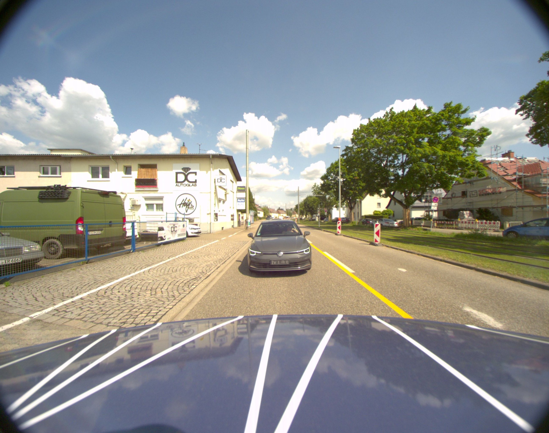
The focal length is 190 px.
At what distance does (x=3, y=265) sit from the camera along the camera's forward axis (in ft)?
14.7

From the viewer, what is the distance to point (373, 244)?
10985 millimetres

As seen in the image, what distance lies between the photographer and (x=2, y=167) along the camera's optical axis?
59.1 feet

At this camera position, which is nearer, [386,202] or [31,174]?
[31,174]

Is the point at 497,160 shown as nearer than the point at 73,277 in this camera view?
No

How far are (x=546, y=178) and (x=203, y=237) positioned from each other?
1491 inches

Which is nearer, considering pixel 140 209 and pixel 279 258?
pixel 279 258

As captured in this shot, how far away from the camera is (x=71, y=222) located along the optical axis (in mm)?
6560

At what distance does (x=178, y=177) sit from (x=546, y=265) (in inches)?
868

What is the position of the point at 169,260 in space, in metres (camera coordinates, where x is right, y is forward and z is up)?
(-4.06, 7.36, -1.59)

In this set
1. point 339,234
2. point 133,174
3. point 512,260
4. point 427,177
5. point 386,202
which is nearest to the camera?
point 512,260

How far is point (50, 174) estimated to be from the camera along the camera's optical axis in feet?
65.4

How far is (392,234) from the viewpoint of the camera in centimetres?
1782

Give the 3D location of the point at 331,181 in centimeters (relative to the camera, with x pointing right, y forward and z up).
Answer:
(1102, 3828, 730)

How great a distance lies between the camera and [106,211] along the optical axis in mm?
7792

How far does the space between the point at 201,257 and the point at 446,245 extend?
13.4m

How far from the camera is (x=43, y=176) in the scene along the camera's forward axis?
59.4ft

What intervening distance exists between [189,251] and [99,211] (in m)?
3.72

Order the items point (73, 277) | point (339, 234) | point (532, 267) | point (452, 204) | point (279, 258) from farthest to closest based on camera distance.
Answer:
point (452, 204)
point (339, 234)
point (532, 267)
point (73, 277)
point (279, 258)

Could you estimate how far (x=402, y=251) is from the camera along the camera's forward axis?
884 centimetres

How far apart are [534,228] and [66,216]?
23.2 m

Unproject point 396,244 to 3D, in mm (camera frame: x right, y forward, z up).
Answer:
(7124, 11349, -1515)

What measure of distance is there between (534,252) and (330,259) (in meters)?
10.2
